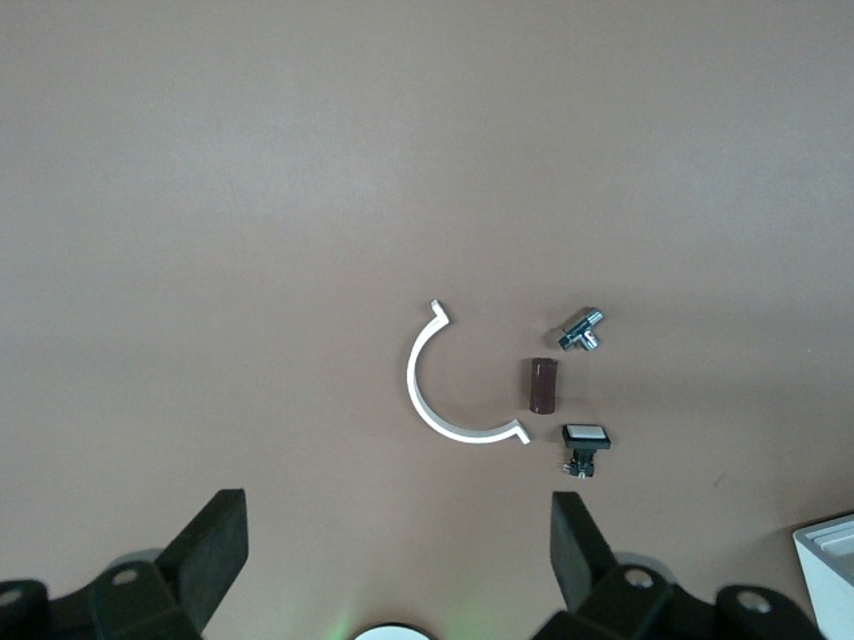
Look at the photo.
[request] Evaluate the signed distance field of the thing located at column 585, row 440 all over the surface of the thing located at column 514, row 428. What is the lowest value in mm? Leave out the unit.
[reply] 38
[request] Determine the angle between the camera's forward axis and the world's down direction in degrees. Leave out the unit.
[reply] 11
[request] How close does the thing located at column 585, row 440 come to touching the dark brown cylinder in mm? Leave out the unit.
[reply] 28
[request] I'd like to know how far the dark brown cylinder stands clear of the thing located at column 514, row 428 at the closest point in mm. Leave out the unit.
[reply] 20
